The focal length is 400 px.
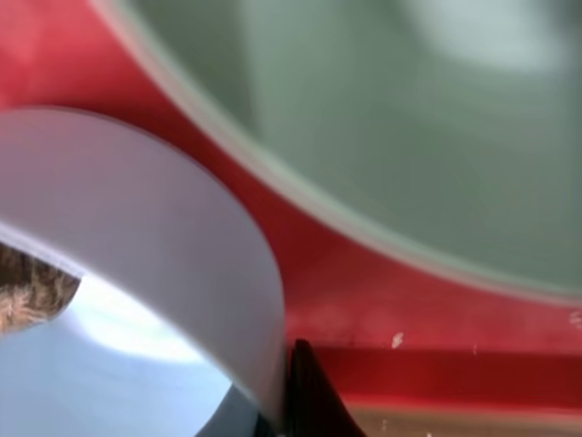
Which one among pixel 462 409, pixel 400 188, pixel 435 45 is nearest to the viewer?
pixel 435 45

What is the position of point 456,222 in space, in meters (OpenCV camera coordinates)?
(0.042, 0.001, 0.101)

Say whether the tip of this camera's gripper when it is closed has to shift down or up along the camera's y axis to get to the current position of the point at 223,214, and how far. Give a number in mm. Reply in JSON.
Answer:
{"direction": "up", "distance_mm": 35}

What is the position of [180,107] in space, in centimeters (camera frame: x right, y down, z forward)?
(-2.5, -2.5, 8.9)

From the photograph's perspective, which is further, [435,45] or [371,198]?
[371,198]

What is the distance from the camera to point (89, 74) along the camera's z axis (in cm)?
8.6

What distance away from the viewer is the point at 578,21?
0.07 m

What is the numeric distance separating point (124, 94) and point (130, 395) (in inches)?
4.05

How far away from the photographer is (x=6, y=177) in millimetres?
62

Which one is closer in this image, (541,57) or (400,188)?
(541,57)

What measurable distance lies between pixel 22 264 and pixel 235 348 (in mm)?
54

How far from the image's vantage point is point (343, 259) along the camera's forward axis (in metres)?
0.11

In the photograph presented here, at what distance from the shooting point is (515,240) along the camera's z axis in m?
0.10

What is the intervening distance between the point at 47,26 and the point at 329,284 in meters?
0.10

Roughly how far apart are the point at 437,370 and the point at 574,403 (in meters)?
0.04

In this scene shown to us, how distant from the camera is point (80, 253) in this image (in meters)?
0.06

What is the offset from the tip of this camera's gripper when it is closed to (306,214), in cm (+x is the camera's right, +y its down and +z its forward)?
(0.6, -3.5, 1.0)

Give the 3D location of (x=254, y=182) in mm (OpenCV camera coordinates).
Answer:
(-9, -9, 100)

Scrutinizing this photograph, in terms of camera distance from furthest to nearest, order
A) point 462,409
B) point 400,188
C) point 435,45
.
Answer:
point 462,409 > point 400,188 > point 435,45

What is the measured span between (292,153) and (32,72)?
0.06 m

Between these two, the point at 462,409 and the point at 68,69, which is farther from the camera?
the point at 462,409

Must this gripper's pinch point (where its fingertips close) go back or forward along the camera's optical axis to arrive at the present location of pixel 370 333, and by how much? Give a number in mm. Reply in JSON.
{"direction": "forward", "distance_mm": 40}

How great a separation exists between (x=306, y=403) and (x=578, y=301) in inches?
3.77

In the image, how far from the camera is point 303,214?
0.10 meters

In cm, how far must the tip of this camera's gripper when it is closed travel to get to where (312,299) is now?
3.4

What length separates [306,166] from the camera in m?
0.10

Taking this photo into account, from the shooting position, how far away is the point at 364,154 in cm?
9.2
